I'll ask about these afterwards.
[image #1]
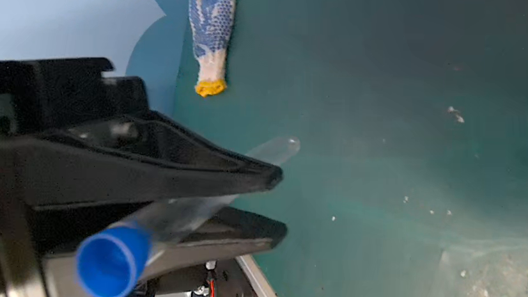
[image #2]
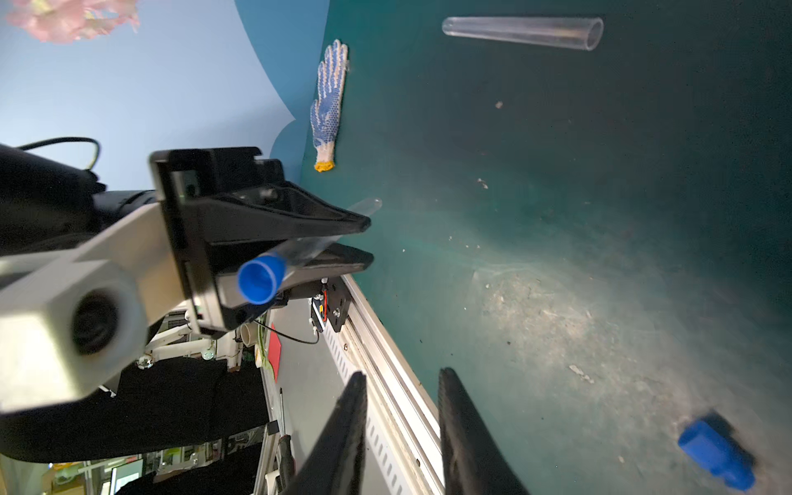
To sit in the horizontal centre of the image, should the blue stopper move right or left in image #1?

right

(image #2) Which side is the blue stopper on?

left

